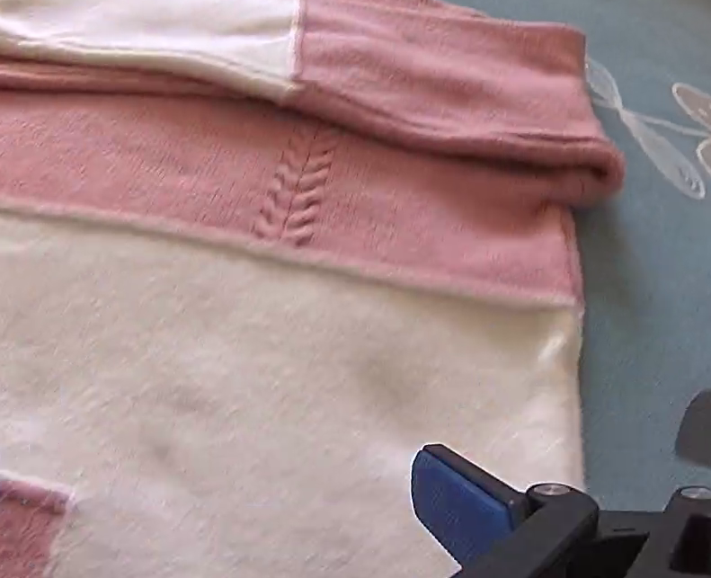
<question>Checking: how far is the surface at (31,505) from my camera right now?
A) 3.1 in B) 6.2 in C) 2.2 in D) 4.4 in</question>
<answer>B)</answer>
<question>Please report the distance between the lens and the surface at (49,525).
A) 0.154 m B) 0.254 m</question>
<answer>A)</answer>
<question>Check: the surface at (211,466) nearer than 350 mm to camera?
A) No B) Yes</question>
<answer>B)</answer>
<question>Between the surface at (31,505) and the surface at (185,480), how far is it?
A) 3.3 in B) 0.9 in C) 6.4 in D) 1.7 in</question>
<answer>D)</answer>
